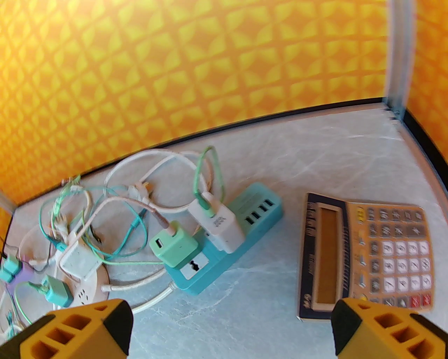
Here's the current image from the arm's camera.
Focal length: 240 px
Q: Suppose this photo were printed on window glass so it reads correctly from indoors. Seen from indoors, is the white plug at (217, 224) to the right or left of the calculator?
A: Left
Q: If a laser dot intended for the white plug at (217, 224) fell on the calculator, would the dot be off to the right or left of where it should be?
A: Right
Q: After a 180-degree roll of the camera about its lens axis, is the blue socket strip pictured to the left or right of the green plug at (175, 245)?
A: Left
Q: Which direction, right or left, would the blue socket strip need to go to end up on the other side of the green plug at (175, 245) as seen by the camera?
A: Left
